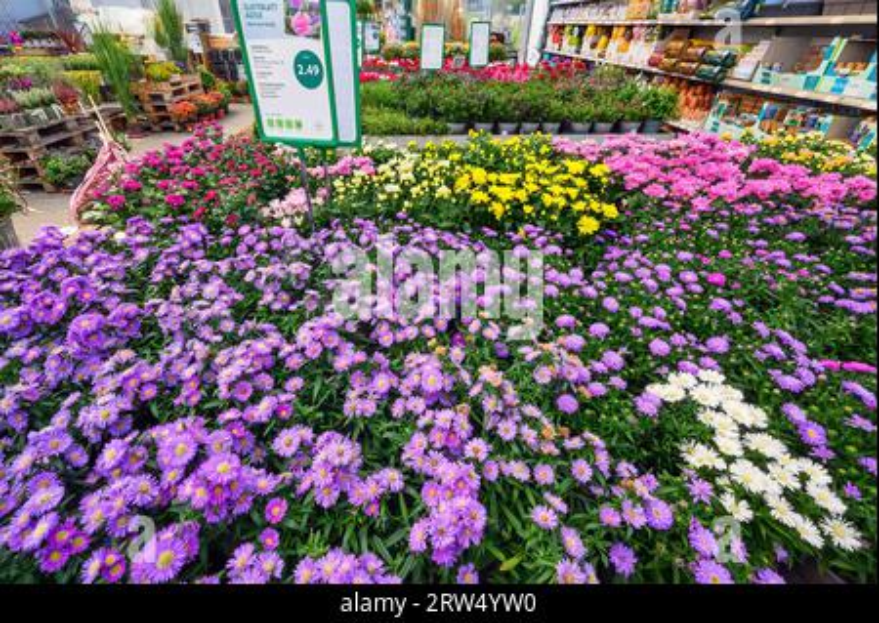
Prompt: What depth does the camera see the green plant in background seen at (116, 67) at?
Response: The depth is 3.769 m.

